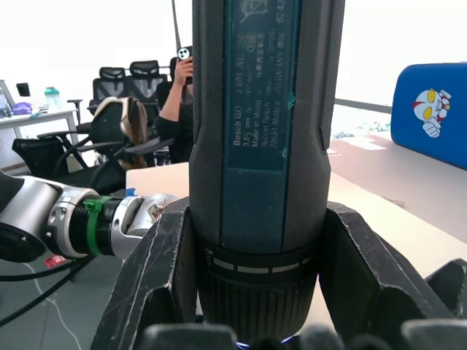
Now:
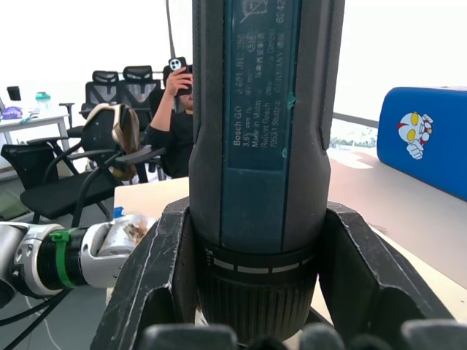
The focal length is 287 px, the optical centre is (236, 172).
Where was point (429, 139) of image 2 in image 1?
[447, 116]
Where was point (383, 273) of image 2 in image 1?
on the gripper
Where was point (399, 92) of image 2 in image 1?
[415, 70]
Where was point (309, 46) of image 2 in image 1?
on the gripper
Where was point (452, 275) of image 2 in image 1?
out of view
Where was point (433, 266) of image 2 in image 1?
[457, 236]
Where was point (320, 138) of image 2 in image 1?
on the gripper
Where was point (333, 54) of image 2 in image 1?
on the gripper
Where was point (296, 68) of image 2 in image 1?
on the gripper
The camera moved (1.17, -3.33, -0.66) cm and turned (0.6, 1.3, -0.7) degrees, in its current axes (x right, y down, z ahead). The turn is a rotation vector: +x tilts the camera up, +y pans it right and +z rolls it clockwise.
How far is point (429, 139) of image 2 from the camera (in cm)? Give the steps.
In image 1: (447, 116)
Lens distortion: small
With the camera's turn undone = (447, 116) rotated by (-0.6, -1.3, 0.7) degrees = (437, 122)
Parallax in y = 122 - 139 = -17 px
Pixels from centre = 122 - 172 = -50 px
Depth = (focal length * move down - pixels from centre * move ahead) / parallax = (287 * (-3.33) - (-50) * (-0.66)) / (-17) = (-955.71 - 33) / (-17) = -988.71 / (-17) = 58.2 cm
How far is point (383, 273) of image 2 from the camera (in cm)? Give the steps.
In image 1: it moves with the camera, so can't triangulate
Depth by eye ≈ 5.8 cm
